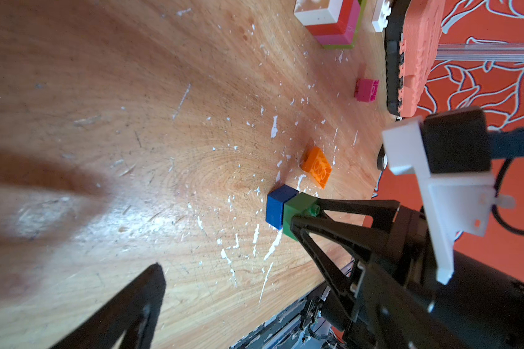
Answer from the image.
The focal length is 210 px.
**Question:** If the gripper stays where it is, which is farther from its fingertips, the blue brick at (x=285, y=192) or the orange brick at (x=316, y=165)?
**Answer:** The orange brick

**Question:** With the gripper held fixed, is a leftward move what the dark green lego brick at (x=301, y=205) needs to line up with it?
**Answer:** Yes

**Question:** Would the gripper's fingertips stop short of the dark green lego brick at (x=301, y=205) on a forward move of 0.042 m?
**Answer:** Yes

